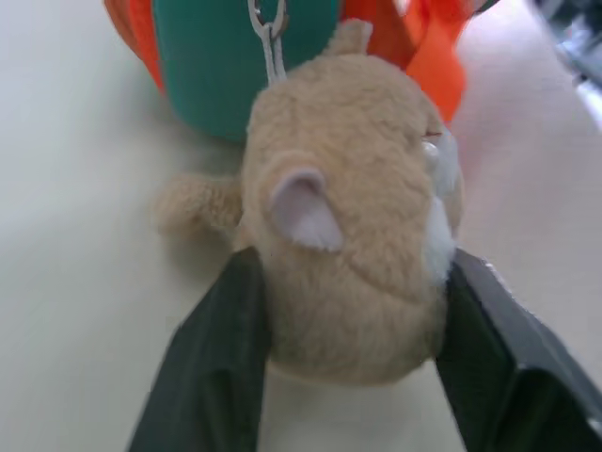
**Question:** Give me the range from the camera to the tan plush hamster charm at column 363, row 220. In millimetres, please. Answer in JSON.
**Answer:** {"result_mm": 75}

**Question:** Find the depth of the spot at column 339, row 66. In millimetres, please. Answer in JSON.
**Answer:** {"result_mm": 89}

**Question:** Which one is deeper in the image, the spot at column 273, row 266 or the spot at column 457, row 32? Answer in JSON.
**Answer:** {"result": "spot at column 457, row 32"}

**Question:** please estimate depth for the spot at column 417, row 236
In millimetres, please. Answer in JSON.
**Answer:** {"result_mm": 75}

